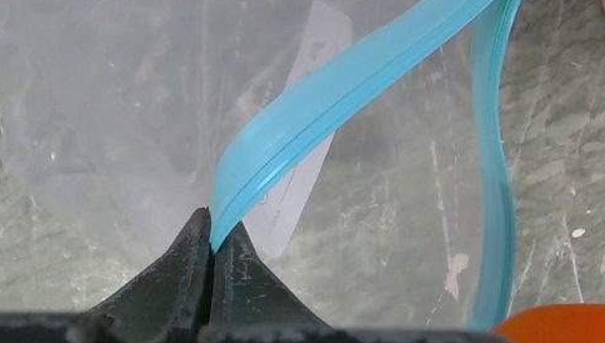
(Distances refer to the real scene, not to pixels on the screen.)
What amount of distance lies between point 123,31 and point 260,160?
0.26 m

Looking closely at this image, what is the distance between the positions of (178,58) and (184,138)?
52 millimetres

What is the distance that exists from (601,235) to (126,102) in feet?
1.06

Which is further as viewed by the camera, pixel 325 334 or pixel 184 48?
pixel 184 48

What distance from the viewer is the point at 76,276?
1.194 ft

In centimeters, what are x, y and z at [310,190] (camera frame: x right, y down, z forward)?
(0.4, 1.3, 36.0)

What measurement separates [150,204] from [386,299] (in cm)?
17.4

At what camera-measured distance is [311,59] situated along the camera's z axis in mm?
341

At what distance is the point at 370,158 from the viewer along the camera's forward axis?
1.174ft

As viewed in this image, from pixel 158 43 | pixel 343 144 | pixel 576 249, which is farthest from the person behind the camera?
pixel 576 249

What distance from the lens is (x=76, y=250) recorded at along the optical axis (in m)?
0.36

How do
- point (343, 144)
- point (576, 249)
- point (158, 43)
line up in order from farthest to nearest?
point (576, 249)
point (343, 144)
point (158, 43)

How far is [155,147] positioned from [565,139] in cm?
26.4

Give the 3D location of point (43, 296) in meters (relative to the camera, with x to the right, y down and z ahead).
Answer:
(-0.184, 0.088, 0.366)

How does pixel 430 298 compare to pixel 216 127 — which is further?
pixel 430 298

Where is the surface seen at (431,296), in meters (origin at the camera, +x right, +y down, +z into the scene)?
(0.087, 0.084, 0.382)

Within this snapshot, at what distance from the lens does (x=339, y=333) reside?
0.04 m

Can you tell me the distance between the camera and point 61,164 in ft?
1.14

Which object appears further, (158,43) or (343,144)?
(343,144)

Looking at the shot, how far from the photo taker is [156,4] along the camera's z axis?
328mm

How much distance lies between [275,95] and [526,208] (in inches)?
7.10

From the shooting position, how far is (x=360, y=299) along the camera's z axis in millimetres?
380

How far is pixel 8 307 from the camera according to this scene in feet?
1.20
